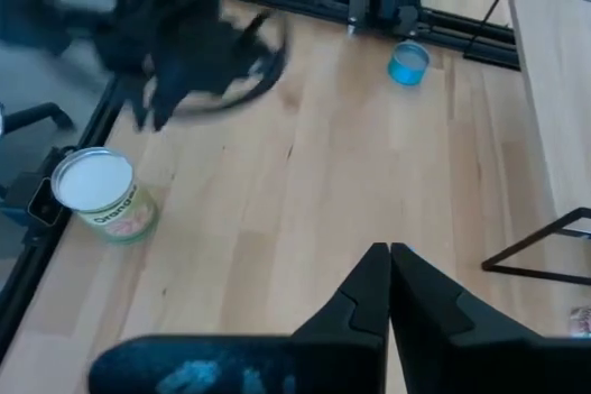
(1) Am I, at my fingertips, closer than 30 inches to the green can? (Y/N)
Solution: Y
